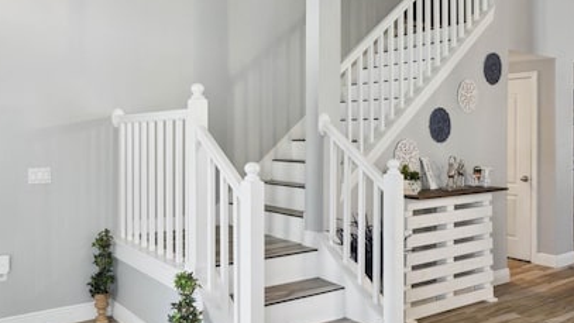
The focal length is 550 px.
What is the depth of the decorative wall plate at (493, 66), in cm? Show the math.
Endpoints: (492, 52), (492, 85)
True size ≈ 30.6 cm
Size in the image = 85 - 52 = 33 px
Depth = focal length × true size / size in the image = 550 × 30.6 / 33 = 510.0 cm
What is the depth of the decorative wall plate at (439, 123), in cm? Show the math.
Endpoints: (439, 107), (439, 143)
True size ≈ 30.9 cm
Size in the image = 143 - 107 = 36 px
Depth = focal length × true size / size in the image = 550 × 30.9 / 36 = 472.1 cm
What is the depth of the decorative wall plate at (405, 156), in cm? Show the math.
Endpoints: (410, 138), (410, 169)
True size ≈ 25.0 cm
Size in the image = 169 - 138 = 31 px
Depth = focal length × true size / size in the image = 550 × 25.0 / 31 = 443.5 cm
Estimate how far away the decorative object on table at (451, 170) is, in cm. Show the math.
Endpoints: (452, 155), (451, 189)
True size ≈ 29.2 cm
Size in the image = √((452 - 451)² + (189 - 155)²) = 34 px
Depth = focal length × true size / size in the image = 550 × 29.2 / 34 = 472.4 cm
